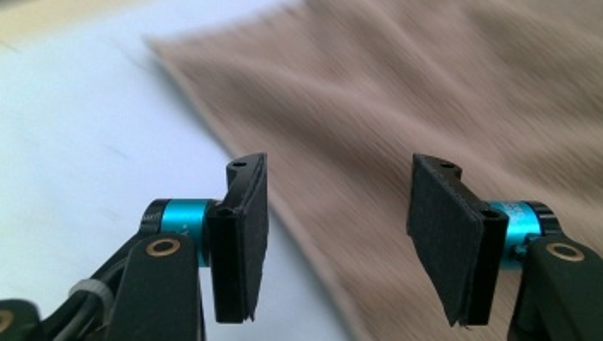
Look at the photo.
From this vantage point, how far off is the towel at pixel column 471, row 81 in mm?
231
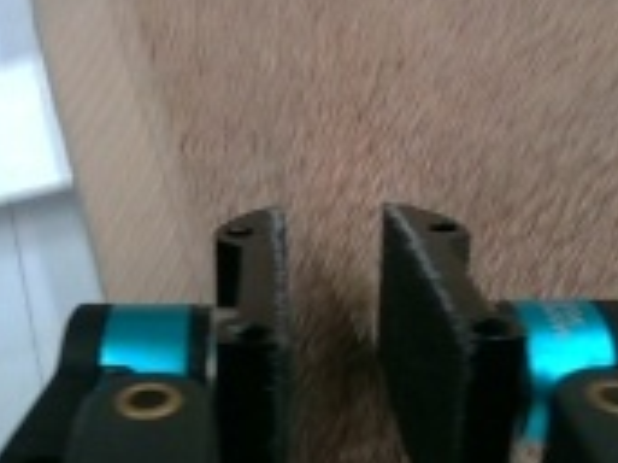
From this vantage point, how far off is the spot at pixel column 149, row 388 in mm?
70
